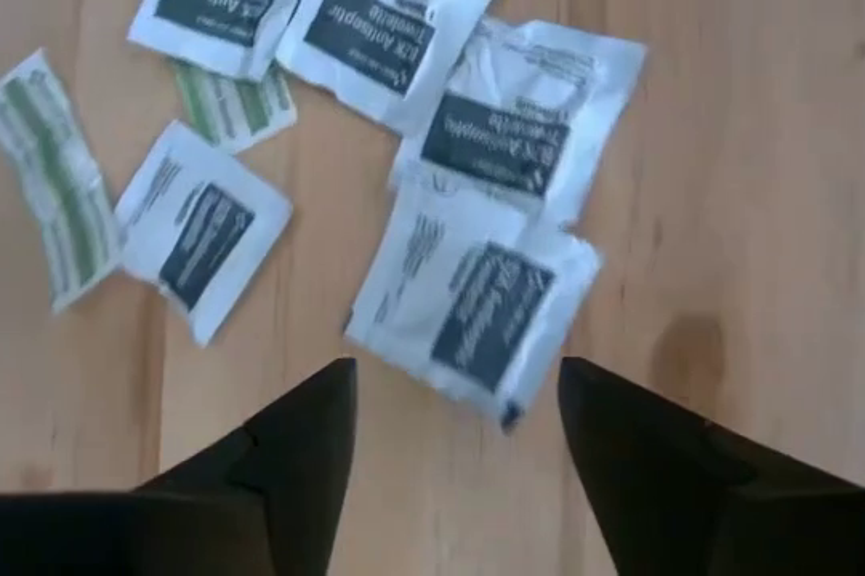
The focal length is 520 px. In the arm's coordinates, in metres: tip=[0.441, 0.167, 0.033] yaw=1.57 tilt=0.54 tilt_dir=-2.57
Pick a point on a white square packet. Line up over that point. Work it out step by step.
White square packet: pixel (474, 308)
Spot straight below the gripper: (491, 366)
Gap right in the image ≈ -0.005 m
Gap up in the image ≈ 0.016 m
Image right, in the arm's axes = (cos(yaw), sin(yaw)) = (cos(1.57), sin(1.57)) = (0.001, 1.000)
Image up, in the arm's axes = (-sin(yaw), cos(yaw)) = (-1.000, 0.001)
Move = gap right · image right + gap up · image up = -0.005 · (0.001, 1.000) + 0.016 · (-1.000, 0.001) = (-0.016, -0.005) m
Goal = tip + move = (0.441, 0.167) + (-0.016, -0.005) = (0.425, 0.162) m
Length of the move = √((-0.016)² + (-0.005)²) = 0.017 m
Lined up already (within 0.02 m)? 0.017 < 0.02, so yes
